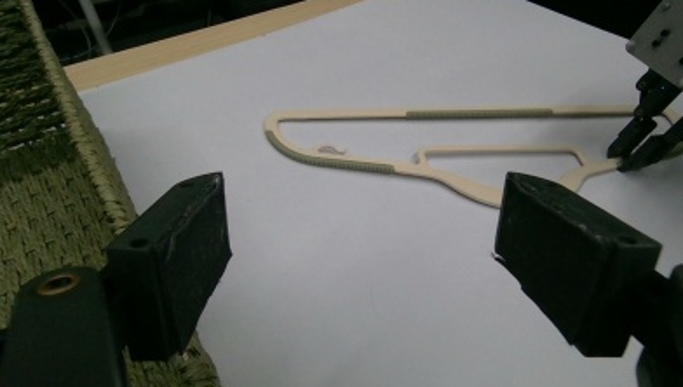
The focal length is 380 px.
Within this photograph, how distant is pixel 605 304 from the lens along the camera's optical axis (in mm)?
73

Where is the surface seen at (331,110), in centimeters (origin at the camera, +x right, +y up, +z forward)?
(-0.9, 8.1, 36.9)

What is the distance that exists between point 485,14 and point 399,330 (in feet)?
1.659

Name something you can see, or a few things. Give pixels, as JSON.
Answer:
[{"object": "hanger", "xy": [363, 168]}]

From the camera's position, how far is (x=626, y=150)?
13.21 inches

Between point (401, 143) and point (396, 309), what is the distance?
16.3 centimetres

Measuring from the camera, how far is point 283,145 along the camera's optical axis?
329 mm

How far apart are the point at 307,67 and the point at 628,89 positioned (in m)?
0.368

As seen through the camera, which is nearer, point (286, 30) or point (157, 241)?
point (157, 241)

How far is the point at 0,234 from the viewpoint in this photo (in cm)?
25.2

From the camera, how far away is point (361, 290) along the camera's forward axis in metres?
0.243

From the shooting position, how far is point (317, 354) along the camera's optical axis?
0.213 meters

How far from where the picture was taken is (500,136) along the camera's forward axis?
362 millimetres

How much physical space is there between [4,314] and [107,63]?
330 millimetres

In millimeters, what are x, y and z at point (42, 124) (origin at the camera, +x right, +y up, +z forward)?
(-247, 57, 307)

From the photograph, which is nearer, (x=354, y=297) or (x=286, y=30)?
(x=354, y=297)

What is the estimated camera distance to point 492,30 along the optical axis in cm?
51.9
